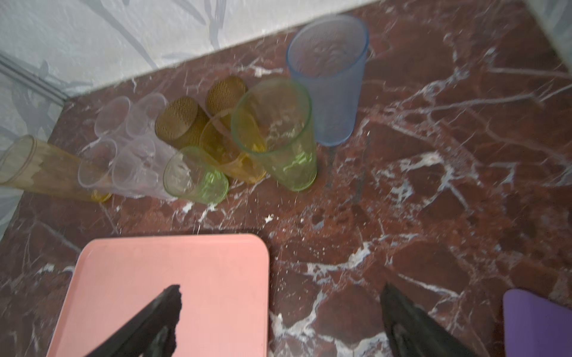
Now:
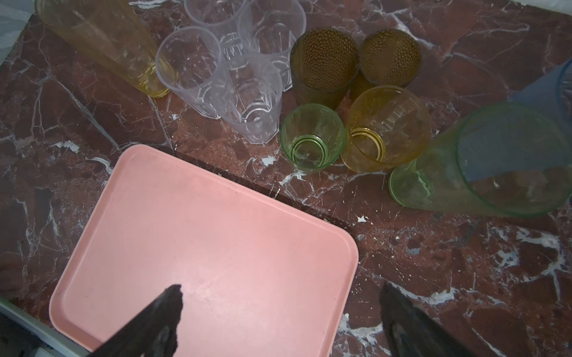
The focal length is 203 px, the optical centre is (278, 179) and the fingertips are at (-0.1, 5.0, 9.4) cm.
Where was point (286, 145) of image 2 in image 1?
[180, 190]
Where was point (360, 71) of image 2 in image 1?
[202, 113]
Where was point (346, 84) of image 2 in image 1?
[189, 127]
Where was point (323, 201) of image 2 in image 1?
[235, 219]
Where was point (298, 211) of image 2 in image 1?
[215, 236]
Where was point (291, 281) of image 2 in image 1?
[222, 303]
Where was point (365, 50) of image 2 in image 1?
[209, 99]
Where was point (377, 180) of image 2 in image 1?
[272, 181]
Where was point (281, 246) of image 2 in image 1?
[208, 274]
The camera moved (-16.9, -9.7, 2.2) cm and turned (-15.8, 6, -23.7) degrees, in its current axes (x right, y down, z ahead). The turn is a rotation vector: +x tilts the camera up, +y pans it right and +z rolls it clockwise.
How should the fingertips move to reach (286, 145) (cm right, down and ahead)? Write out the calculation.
Same point in image 1: (180, 190)
Lens distortion: small
With the camera's turn undone = (180, 190) rotated by (15.8, -6, 23.7) degrees = (163, 83)
Shift in x = 163 - 286 = -123 px
Pixels from centre = 163 - 278 = -115 px
Depth = (focal length × move right - pixels from centre × move ahead) / shift = (203 × (-16.9) - (-115) × 2.2) / (-123) = (-3430.7 - (-253)) / (-123) = -3177.7 / (-123) = 25.8 cm
Right of the camera ≈ 1.1 cm
Down from the camera ≈ -4.1 cm
From the fingertips = (right, down, depth) - fingertips = (1.1, -4.1, 25.8) - (-0.1, 5.0, 9.4) = (1.2, -9.1, 16.4) cm
Is that point where the fingertips would close? no
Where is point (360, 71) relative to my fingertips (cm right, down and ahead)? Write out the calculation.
Same point in image 1: (202, 113)
Lens distortion: small
With the camera's turn undone = (202, 113) rotated by (15.8, -6, 23.7) degrees = (216, 2)
Shift in x = 216 - 360 = -144 px
Pixels from centre = 216 - 278 = -62 px
Depth = (focal length × move right - pixels from centre × move ahead) / shift = (203 × (-16.9) - (-62) × 2.2) / (-144) = (-3430.7 - (-136.4)) / (-144) = -3294.3 / (-144) = 22.9 cm
Right of the camera ≈ 9.3 cm
Down from the camera ≈ -11.6 cm
From the fingertips = (right, down, depth) - fingertips = (9.3, -11.6, 22.9) - (-0.1, 5.0, 9.4) = (9.4, -16.6, 13.5) cm
Is that point where the fingertips would close? no
